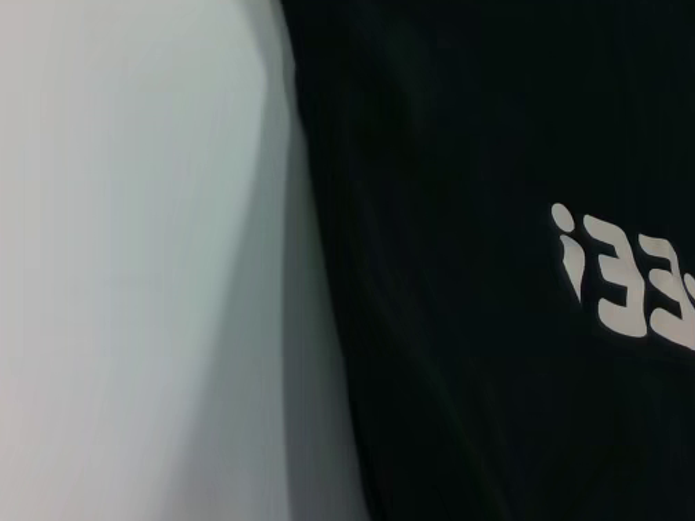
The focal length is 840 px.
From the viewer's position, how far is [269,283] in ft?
0.78

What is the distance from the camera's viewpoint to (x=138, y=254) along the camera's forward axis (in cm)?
21.2

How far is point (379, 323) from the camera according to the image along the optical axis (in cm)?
24.1

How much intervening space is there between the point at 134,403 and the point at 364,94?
0.442 feet

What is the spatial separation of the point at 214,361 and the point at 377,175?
0.296 ft

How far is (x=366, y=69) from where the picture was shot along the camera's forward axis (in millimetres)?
283

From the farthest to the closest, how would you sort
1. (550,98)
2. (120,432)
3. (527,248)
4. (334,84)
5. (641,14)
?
(641,14)
(550,98)
(527,248)
(334,84)
(120,432)

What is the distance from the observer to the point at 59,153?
208 millimetres

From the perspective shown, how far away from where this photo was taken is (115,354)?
0.648 feet

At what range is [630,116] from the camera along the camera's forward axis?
0.42m

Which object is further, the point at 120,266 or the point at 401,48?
the point at 401,48

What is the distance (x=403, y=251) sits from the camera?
0.27 m

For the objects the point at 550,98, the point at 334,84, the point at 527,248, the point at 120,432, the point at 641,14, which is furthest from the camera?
the point at 641,14

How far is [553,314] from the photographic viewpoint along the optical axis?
1.031 ft

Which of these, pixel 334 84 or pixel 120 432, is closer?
pixel 120 432

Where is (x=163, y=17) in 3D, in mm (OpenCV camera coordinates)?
(-54, -72, 247)

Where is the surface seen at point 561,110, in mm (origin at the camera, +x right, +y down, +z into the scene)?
(97, -68, 382)

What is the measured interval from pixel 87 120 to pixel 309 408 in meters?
0.10

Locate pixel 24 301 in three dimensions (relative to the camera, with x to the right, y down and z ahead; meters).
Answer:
(-0.072, 0.009, 0.188)

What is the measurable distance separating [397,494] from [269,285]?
0.218 feet

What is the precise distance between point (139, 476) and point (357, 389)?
0.07m

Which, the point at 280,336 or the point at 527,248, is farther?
the point at 527,248

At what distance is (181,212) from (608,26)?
12.08 inches
